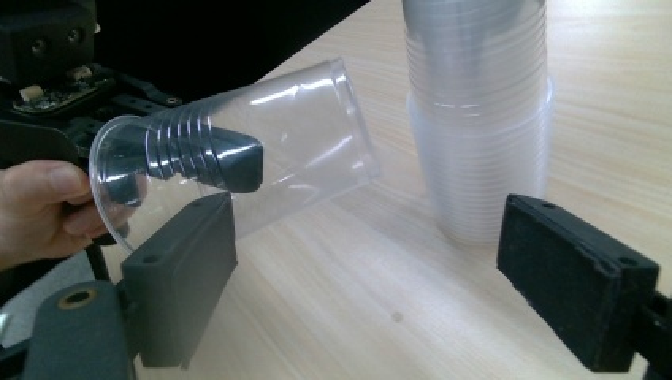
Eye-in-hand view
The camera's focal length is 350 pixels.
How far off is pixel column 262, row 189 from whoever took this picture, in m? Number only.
0.133

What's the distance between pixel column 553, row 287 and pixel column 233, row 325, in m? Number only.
0.216

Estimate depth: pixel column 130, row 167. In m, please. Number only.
0.133

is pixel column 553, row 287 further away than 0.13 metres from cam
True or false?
False

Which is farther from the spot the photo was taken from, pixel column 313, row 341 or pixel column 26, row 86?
pixel column 313, row 341

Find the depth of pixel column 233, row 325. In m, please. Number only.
0.241

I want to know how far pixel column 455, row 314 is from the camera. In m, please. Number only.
0.196

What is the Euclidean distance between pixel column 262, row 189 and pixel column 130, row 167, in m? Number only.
0.052

